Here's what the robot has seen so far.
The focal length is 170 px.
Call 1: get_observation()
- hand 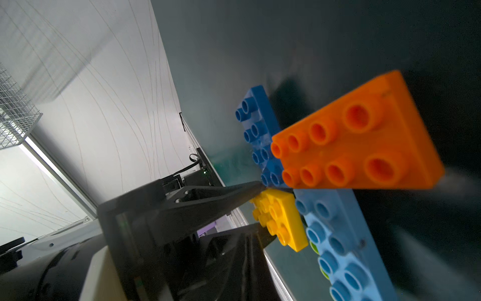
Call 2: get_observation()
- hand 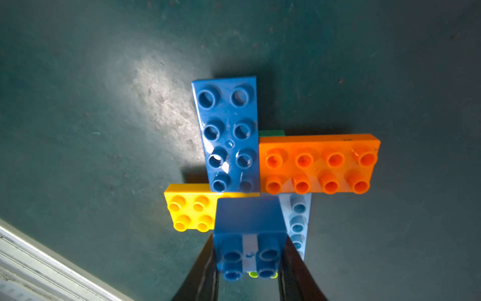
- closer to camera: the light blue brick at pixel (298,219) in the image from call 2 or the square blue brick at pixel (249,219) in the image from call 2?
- The square blue brick.
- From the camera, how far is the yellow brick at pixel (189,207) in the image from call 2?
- 4.7 inches.
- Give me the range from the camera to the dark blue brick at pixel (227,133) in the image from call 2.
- 3.7 inches.
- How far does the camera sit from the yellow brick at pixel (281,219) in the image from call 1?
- 4.4 inches.
